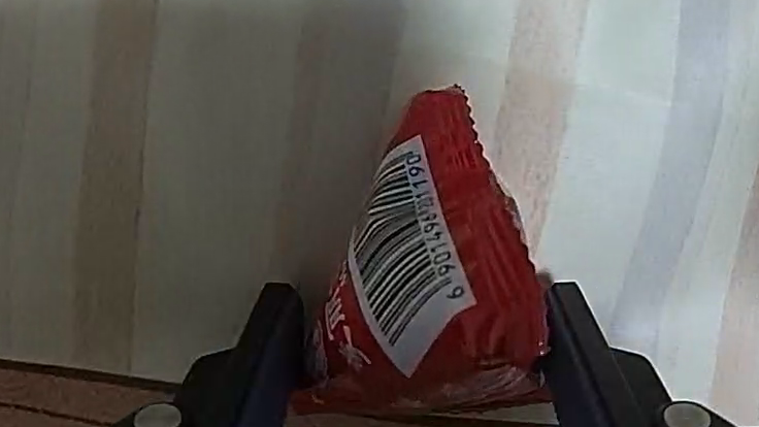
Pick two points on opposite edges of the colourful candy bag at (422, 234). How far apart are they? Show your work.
Physical size ≈ 5.1 cm
Edges: (420, 410), (425, 91)
Size in the image = √((425 − 420)² + (410 − 91)²) = 319 px
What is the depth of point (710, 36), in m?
0.109
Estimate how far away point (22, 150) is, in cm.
9.9
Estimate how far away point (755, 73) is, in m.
0.110
